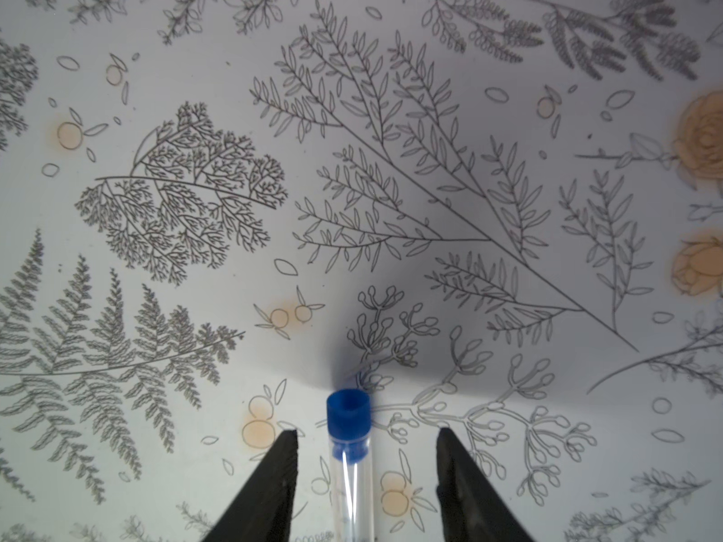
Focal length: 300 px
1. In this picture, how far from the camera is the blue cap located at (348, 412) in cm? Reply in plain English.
10.0 cm from the camera.
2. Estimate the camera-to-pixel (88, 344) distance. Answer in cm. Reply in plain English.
Around 11.6 cm.
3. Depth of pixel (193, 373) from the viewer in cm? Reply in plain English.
It's roughly 11.5 cm from the lens.
